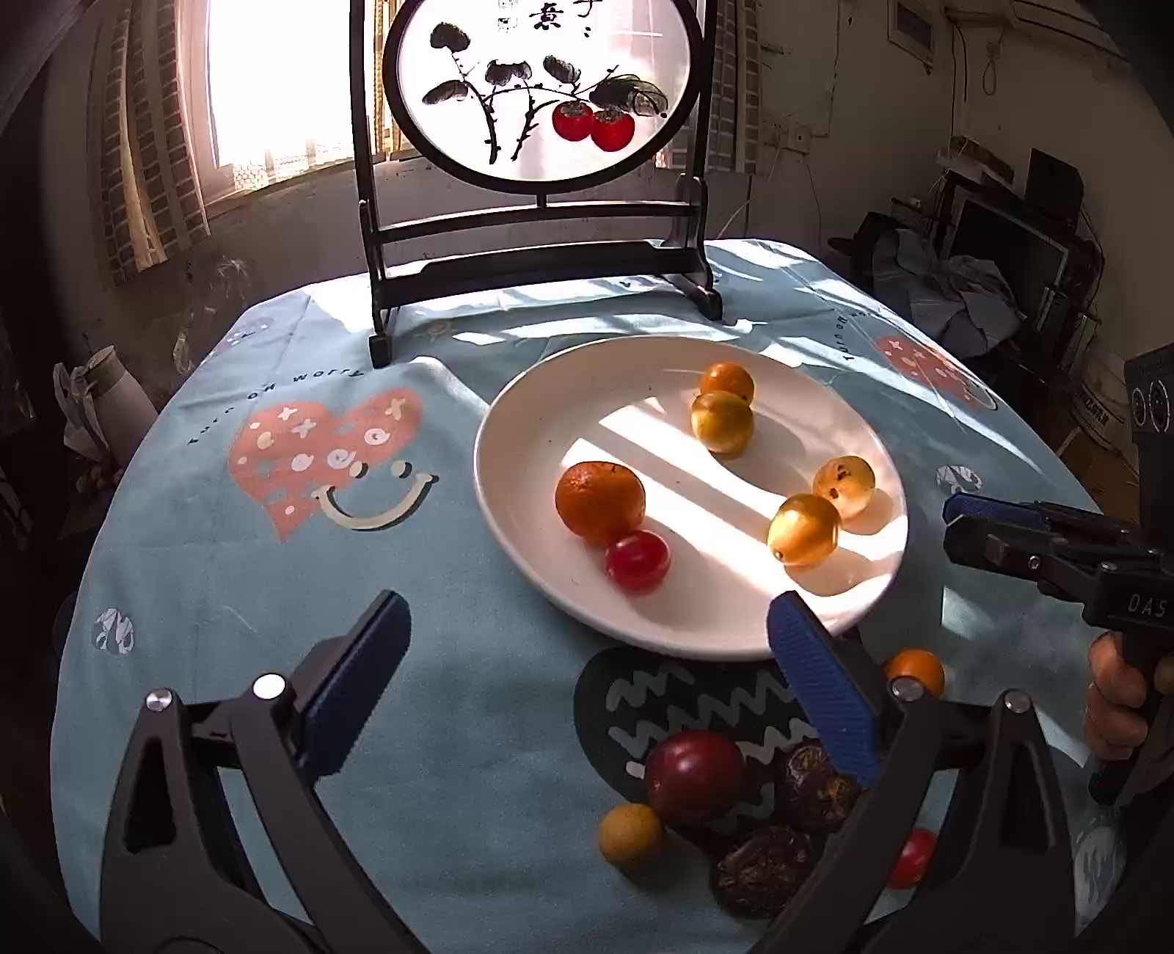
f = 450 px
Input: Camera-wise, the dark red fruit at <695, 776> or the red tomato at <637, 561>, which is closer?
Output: dark red fruit
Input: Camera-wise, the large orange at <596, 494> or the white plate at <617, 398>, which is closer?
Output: large orange
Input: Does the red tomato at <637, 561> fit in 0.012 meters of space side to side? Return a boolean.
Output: false
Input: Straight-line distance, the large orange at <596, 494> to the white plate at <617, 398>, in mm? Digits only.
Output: 128
